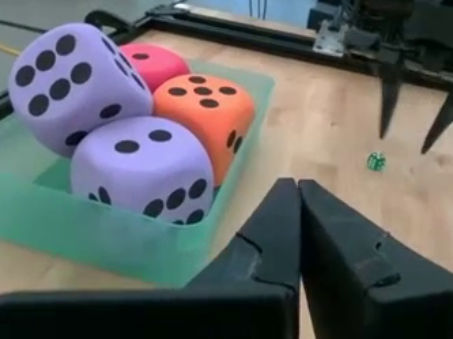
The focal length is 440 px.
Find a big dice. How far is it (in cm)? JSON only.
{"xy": [202, 100], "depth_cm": 38.8}
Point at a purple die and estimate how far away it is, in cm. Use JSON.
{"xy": [78, 87], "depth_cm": 31.4}
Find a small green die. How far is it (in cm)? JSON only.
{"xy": [377, 158], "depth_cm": 48.4}
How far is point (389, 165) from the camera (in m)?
0.491
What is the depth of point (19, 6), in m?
3.092
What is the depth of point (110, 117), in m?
0.331
